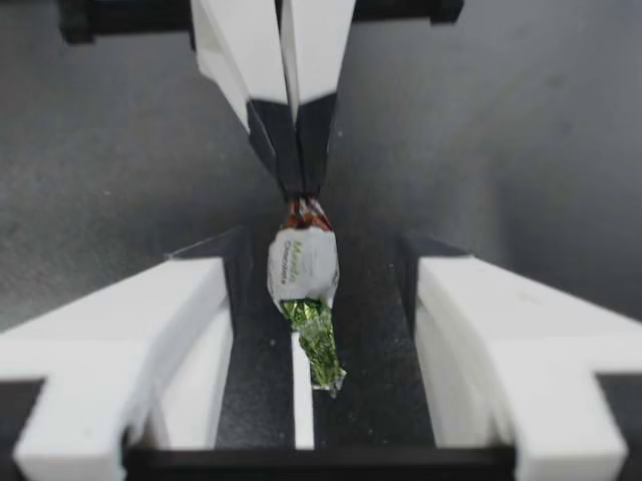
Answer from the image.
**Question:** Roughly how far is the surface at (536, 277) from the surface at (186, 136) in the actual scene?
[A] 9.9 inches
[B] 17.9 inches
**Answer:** A

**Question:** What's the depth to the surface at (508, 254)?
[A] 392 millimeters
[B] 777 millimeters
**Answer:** A

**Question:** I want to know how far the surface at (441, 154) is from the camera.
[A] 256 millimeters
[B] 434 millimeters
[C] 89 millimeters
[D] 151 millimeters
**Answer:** B

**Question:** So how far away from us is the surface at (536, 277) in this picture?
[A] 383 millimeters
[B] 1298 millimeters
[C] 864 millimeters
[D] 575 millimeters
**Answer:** A

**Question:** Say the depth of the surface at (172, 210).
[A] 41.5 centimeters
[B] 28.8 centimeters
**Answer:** A

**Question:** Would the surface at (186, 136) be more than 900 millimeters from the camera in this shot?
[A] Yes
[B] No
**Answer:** B

